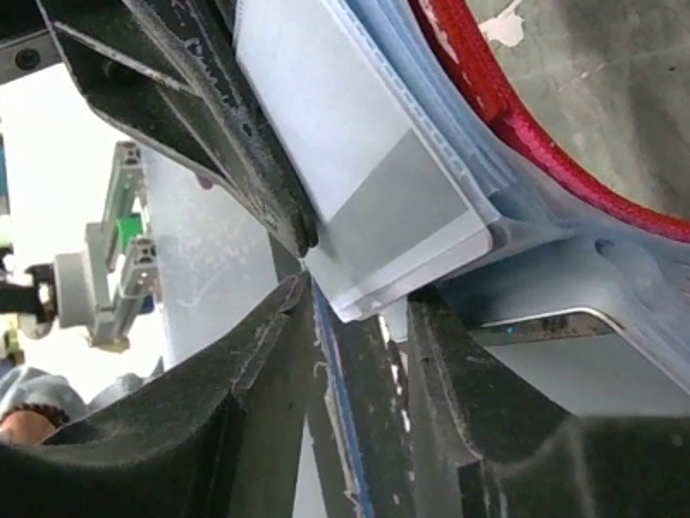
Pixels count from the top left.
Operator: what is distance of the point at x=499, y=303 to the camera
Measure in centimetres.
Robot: About 13.0cm.
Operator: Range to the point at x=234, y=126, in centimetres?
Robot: About 14.2cm.
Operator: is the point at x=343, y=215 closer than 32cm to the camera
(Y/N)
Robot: Y.
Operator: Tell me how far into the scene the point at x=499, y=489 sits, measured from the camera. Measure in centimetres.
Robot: About 4.5cm.
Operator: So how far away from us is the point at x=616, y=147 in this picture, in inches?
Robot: About 7.7in.
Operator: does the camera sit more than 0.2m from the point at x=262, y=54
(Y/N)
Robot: N.
